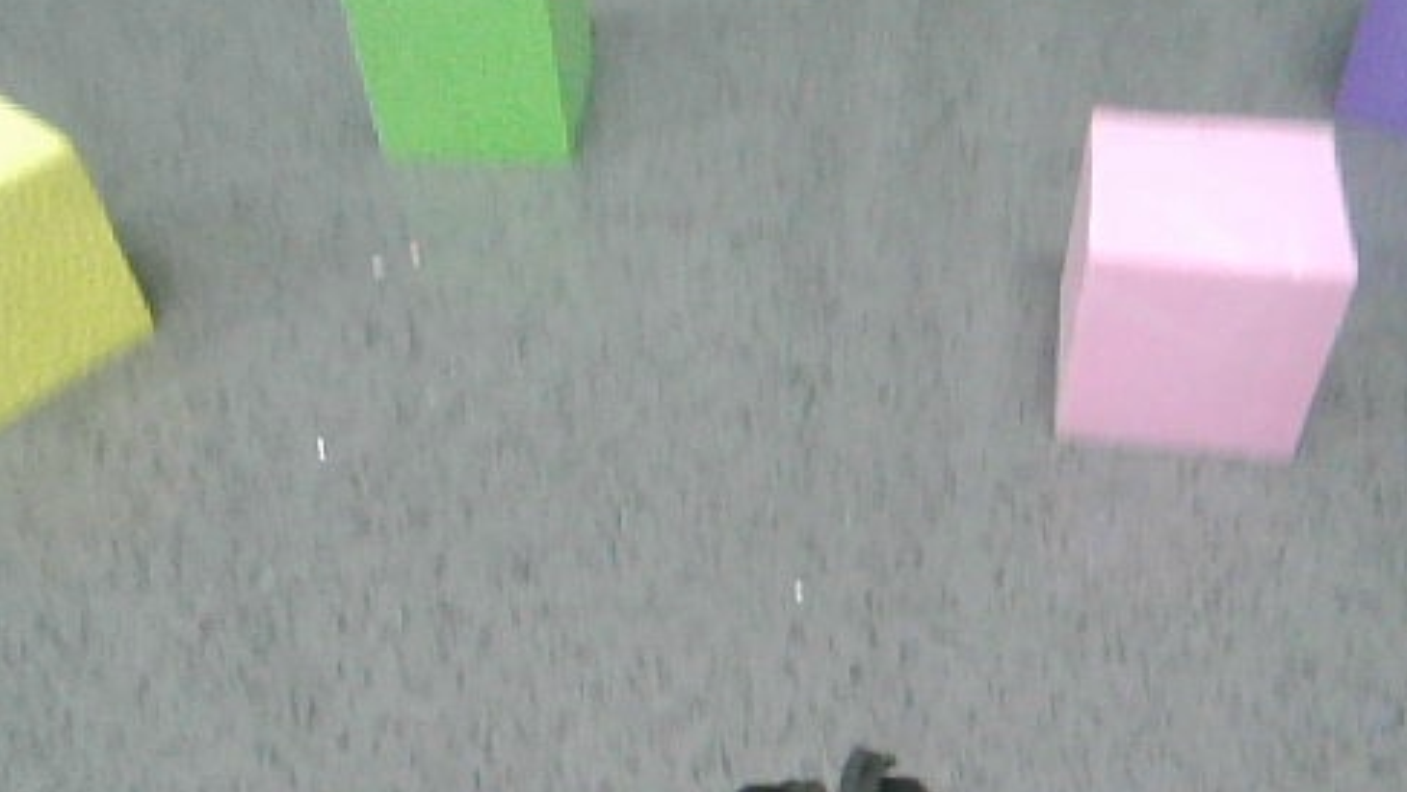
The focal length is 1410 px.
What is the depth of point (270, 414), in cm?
38.5
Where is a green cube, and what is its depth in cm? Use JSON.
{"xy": [463, 4], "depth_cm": 42.1}
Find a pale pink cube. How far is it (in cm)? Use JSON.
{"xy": [1209, 270], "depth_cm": 33.4}
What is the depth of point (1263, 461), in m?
0.375
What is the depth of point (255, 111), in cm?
48.3
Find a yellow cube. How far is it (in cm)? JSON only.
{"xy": [21, 293], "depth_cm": 36.9}
